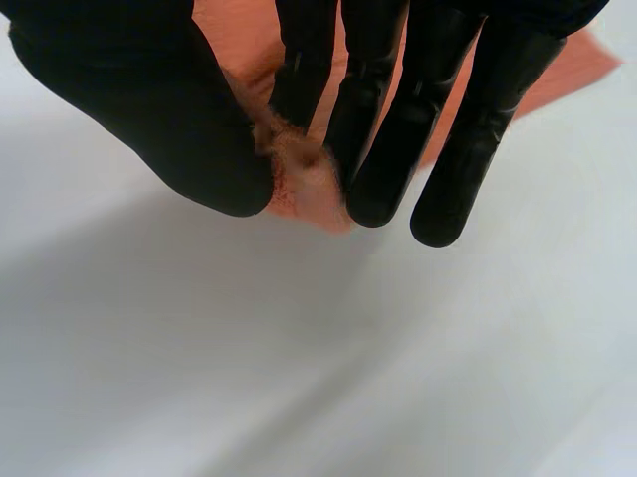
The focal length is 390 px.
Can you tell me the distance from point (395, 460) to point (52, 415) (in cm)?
22.1

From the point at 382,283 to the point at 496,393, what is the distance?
126 millimetres

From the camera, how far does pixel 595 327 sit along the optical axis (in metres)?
0.33

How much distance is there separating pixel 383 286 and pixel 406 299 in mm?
21

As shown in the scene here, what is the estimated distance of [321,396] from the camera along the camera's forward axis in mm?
266

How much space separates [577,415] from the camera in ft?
1.04

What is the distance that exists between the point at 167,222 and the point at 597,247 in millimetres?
360

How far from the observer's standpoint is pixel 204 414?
246 mm

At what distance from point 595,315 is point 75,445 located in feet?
1.31

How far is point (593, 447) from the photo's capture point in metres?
0.32

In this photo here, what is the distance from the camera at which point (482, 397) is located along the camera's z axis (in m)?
0.30

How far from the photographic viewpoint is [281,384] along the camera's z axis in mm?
261

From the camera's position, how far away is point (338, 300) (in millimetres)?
279

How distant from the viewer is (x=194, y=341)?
0.25 meters

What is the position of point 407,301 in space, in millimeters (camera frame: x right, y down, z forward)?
(69, 50, 292)

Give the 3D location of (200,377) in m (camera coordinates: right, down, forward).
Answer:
(-0.073, 0.091, 0.249)

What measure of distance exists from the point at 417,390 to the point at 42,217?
10.95 inches

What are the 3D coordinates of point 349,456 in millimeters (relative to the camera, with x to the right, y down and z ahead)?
(24, 151, 265)
